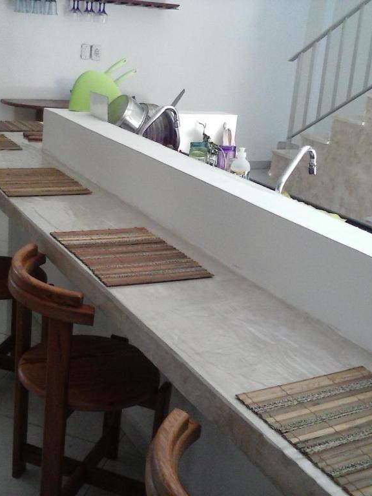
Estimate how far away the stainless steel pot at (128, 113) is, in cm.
282.6
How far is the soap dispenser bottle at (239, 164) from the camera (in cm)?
233.4
